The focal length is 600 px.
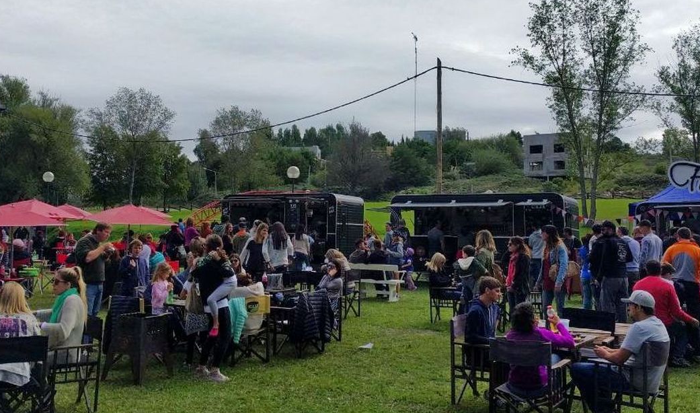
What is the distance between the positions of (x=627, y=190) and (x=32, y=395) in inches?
2236

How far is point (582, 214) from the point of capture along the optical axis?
33.2 meters

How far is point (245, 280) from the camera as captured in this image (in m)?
7.61

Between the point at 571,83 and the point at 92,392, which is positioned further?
the point at 571,83

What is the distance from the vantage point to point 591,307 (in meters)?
10.1

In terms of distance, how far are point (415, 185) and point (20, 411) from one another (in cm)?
6150

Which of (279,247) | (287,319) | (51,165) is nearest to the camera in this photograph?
(287,319)

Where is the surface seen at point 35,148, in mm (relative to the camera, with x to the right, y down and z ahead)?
(-18253, -3361, 35426)

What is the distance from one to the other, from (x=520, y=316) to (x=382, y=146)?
7349cm

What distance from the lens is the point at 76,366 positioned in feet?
17.0

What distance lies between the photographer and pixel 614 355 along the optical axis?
462cm

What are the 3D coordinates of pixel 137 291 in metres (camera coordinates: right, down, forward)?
(-2.92, 1.17, 8.28)

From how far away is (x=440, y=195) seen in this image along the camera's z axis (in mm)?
16726

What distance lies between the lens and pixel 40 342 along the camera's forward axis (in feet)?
14.3

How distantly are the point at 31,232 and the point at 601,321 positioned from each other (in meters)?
16.6

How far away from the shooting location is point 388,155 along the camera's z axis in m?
71.2

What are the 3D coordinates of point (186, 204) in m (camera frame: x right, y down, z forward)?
(-13.68, -0.12, 50.68)

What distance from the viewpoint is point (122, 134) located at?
39.5 metres

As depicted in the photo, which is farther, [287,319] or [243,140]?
[243,140]

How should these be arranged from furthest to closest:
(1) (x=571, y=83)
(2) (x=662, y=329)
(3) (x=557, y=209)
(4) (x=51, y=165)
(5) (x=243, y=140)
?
(5) (x=243, y=140), (4) (x=51, y=165), (1) (x=571, y=83), (3) (x=557, y=209), (2) (x=662, y=329)

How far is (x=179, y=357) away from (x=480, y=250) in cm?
432

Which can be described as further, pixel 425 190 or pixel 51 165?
pixel 425 190

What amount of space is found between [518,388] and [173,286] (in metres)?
5.63
